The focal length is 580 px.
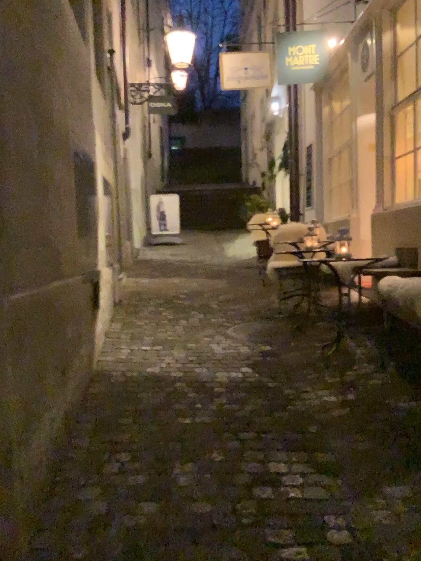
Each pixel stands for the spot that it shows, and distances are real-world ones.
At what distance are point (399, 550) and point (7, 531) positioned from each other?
4.26 feet

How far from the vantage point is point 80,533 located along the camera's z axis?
2052 mm

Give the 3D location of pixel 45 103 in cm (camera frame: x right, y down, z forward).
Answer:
(-74, -79, 262)

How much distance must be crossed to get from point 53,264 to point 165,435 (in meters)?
1.01

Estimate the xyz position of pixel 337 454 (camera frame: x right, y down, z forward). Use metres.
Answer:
(0.59, 0.82, 2.73)

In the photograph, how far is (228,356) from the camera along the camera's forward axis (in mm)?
4334

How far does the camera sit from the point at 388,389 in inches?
138

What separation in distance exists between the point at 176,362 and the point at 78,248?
1199 mm

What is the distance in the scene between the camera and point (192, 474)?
8.27 feet

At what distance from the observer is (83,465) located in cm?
256

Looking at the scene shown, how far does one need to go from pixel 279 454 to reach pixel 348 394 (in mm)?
916

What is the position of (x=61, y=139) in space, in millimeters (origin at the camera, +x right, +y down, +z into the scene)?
(-767, -730, 3015)

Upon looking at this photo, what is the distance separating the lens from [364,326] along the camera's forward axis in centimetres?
483

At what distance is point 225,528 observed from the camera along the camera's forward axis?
6.94ft

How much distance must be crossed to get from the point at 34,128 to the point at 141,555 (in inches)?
66.6

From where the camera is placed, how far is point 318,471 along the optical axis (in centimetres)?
257

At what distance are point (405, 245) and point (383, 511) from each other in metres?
3.19

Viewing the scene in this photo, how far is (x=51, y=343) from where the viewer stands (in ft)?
8.12
